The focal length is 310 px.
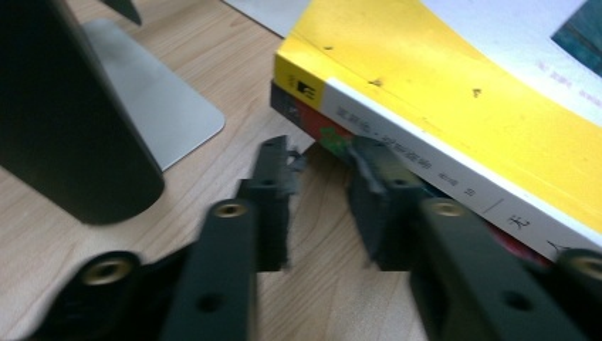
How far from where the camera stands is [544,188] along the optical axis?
0.092 m

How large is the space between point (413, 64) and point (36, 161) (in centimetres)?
12.9

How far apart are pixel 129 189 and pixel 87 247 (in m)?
0.032

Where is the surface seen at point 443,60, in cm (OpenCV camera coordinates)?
(5.2, -4.0, 11.1)

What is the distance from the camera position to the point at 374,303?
0.125 metres

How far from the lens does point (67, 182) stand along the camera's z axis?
108mm

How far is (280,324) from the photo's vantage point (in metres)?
0.119

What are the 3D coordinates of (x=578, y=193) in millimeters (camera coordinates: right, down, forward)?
(83, 7, 91)

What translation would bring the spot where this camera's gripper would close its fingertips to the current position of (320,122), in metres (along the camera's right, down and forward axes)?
(-0.002, -0.020, 0.008)

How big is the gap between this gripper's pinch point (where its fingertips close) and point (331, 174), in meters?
0.045

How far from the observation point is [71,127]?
9.5 cm

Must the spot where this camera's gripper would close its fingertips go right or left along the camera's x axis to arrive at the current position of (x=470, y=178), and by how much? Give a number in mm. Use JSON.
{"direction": "right", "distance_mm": 43}

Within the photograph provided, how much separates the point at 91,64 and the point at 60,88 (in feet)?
0.035

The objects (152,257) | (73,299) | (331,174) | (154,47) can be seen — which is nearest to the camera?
(73,299)

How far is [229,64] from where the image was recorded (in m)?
0.194

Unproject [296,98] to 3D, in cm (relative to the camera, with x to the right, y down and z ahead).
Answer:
(-0.2, -2.8, 12.0)

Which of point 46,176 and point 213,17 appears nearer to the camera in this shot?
point 46,176

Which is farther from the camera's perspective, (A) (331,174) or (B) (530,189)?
(A) (331,174)

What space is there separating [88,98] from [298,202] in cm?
9.1

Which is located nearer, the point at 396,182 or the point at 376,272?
the point at 396,182

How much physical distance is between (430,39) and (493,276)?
92 mm

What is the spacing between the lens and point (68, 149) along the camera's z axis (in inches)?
3.90

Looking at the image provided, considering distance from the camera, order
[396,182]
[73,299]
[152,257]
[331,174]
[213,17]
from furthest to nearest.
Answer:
[213,17], [331,174], [152,257], [396,182], [73,299]

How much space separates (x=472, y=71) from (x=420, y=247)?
2.88 inches

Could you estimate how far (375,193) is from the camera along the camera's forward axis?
0.078 meters

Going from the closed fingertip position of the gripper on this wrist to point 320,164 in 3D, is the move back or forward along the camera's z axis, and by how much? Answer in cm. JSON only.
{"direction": "forward", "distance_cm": 4.7}

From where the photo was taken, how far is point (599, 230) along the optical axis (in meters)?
0.086
